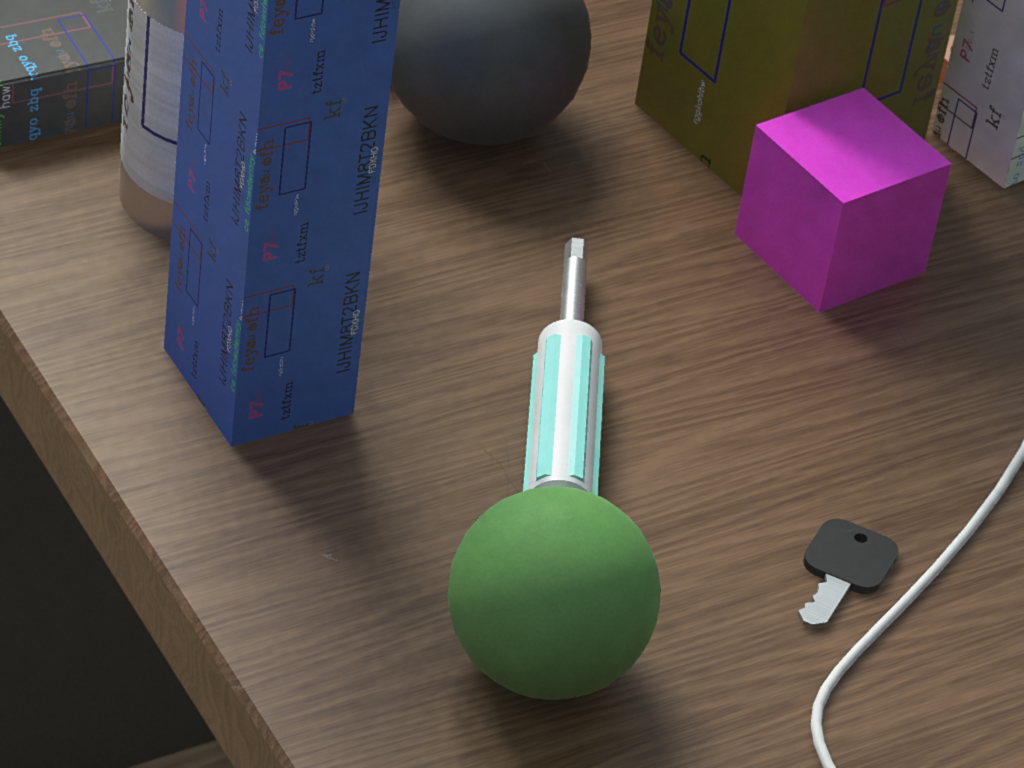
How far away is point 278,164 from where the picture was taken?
0.955 m

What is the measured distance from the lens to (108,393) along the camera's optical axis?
1.029 m

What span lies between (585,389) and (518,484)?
34 millimetres

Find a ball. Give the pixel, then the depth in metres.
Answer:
(554,593), 0.919 metres

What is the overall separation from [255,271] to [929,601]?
211 millimetres

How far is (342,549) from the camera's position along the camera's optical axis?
992mm

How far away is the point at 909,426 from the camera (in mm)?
1059

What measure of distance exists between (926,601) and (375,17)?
0.229 m

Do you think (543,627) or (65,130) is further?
(65,130)

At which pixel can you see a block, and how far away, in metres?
(841, 199), 1.068 metres

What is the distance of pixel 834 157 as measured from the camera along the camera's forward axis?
1083mm

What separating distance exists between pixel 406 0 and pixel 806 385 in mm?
174

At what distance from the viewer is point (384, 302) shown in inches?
42.30

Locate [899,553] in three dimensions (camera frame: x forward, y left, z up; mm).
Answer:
(1016, -111, -48)

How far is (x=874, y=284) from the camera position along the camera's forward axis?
1.103m

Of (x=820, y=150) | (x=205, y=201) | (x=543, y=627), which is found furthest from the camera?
(x=820, y=150)

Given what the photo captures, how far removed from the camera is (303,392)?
3.338 ft

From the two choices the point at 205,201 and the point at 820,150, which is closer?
the point at 205,201

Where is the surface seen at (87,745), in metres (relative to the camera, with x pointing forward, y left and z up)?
(1.958, 0.234, -0.199)
